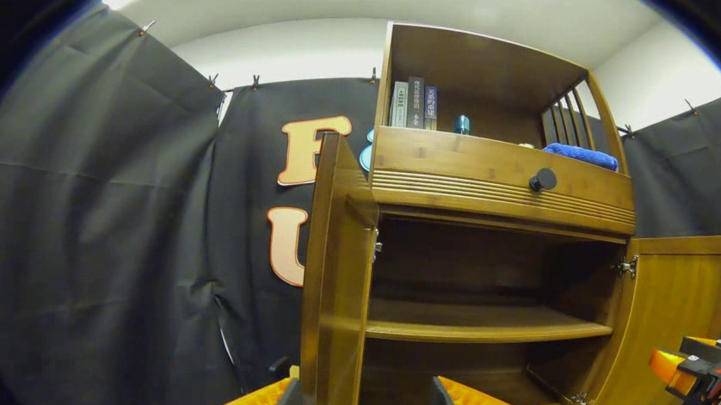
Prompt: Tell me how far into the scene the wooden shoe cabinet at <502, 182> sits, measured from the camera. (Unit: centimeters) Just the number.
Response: 36.5

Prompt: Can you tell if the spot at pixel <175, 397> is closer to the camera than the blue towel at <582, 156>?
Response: nope

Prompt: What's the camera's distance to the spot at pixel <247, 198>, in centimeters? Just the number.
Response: 95.0

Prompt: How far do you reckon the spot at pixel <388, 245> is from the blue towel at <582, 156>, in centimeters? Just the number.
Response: 50.7

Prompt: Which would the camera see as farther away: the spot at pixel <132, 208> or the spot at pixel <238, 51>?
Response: spot at pixel <238, 51>

